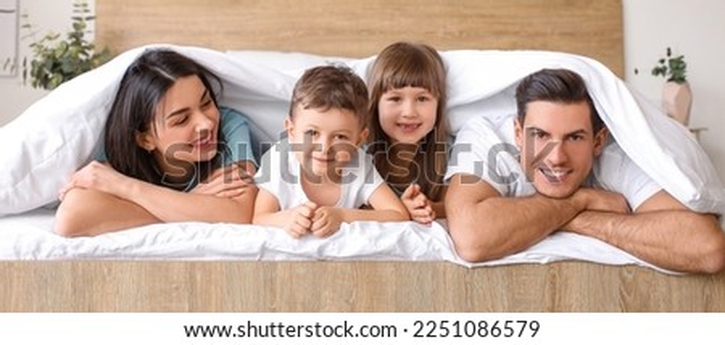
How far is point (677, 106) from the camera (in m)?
2.629
